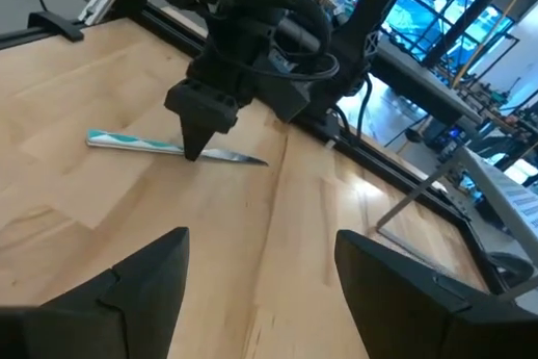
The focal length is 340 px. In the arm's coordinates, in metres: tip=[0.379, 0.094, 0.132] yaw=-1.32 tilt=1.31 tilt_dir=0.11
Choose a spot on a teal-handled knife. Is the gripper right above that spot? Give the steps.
Teal-handled knife: at (102, 138)
Going straight down, the gripper lands: below the picture
Offset right in the picture ~ -0.085 m
Offset up in the picture ~ 0.208 m
Picture right, in the arm's axes = (cos(yaw), sin(yaw)) = (cos(-1.32), sin(-1.32)) = (0.248, -0.969)
Picture up, in the arm's axes = (-sin(yaw), cos(yaw)) = (0.969, 0.248)
Move = offset right * picture right + offset up * picture up = -0.085 * (0.248, -0.969) + 0.208 * (0.969, 0.248) = (0.180, 0.134) m
New position = tip + move = (0.379, 0.094) + (0.180, 0.134) = (0.559, 0.228) m
Distance to move = sqrt(0.180**2 + 0.134**2) = 0.224 m
Lined up (within 0.02 m)? 0.224 >= 0.02, so no
